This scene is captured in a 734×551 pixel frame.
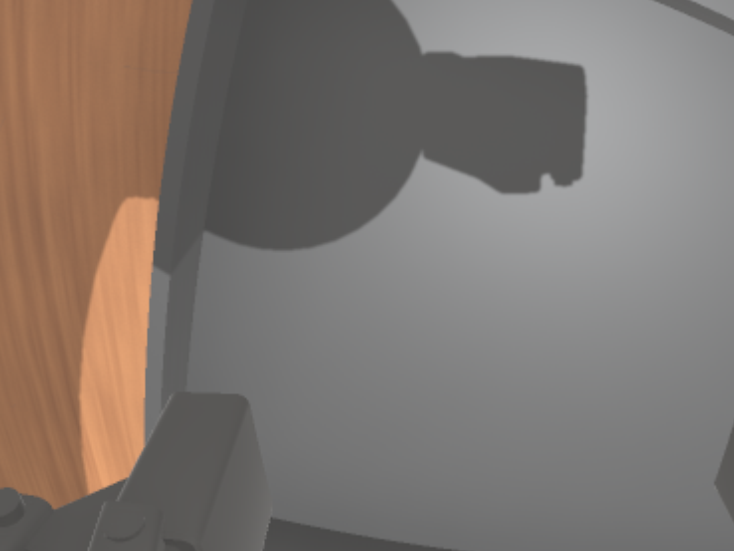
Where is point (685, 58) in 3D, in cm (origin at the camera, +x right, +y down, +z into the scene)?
(8.0, -5.5, 13.7)

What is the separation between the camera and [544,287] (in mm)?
168

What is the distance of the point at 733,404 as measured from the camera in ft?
0.604

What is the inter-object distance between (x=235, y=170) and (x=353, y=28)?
0.047 metres

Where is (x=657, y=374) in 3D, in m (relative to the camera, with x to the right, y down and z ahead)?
(0.091, 0.032, 0.180)

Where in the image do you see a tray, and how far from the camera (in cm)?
(548, 249), 16.3 cm

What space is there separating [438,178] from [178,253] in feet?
0.220

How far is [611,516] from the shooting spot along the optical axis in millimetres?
209

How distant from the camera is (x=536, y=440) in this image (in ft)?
0.631

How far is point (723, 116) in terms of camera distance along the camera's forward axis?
143 mm

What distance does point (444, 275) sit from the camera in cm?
16.8

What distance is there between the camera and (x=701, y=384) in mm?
181

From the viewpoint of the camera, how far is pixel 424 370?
0.182 m
